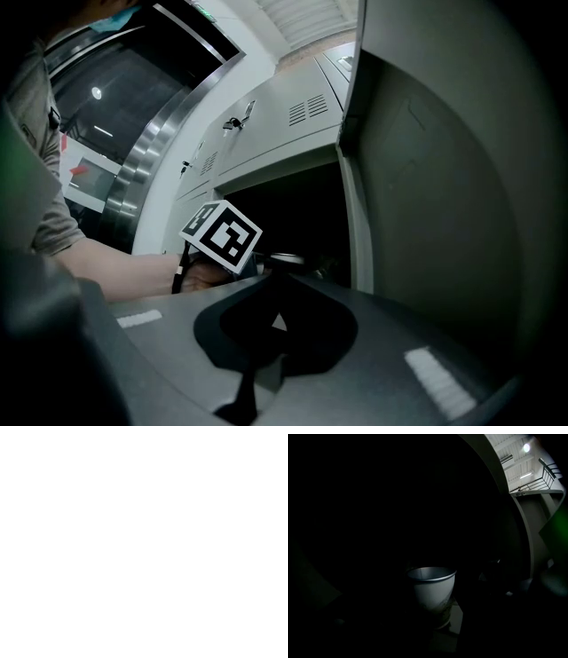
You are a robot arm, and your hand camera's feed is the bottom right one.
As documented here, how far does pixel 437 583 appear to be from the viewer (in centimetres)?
7.7
